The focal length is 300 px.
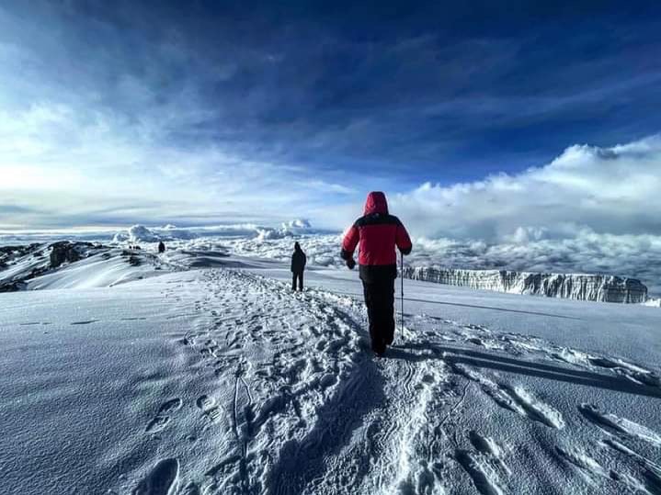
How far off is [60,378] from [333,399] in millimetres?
2927

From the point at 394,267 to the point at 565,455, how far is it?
2.88 m

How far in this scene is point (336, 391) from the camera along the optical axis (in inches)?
141

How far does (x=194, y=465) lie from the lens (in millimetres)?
2332

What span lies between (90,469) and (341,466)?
185cm

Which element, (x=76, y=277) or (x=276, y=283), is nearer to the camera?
(x=276, y=283)

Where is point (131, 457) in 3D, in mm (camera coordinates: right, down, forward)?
(-1530, 1619, 2320)

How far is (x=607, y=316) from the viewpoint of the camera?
8.12 meters

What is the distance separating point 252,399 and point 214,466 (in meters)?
0.96

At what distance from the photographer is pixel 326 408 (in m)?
3.24

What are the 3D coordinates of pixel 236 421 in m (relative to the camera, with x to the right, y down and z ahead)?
(-0.90, 1.67, 2.90)

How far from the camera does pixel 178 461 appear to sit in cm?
235

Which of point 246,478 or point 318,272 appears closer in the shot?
point 246,478

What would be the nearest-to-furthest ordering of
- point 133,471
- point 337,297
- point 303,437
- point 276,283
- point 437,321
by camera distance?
point 133,471 < point 303,437 < point 437,321 < point 337,297 < point 276,283

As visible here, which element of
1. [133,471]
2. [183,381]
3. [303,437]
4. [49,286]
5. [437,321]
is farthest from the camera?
[49,286]

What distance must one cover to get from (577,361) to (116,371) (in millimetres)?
6222

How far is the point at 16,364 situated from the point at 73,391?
114 cm

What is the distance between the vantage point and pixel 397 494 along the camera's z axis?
2.17 metres

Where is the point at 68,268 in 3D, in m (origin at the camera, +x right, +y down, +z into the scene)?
(-32.59, 2.71, 37.66)

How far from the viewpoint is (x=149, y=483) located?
2141 millimetres

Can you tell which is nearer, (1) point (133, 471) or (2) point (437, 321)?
(1) point (133, 471)

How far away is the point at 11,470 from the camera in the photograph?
2.08 metres

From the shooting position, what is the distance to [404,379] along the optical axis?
3.92 m
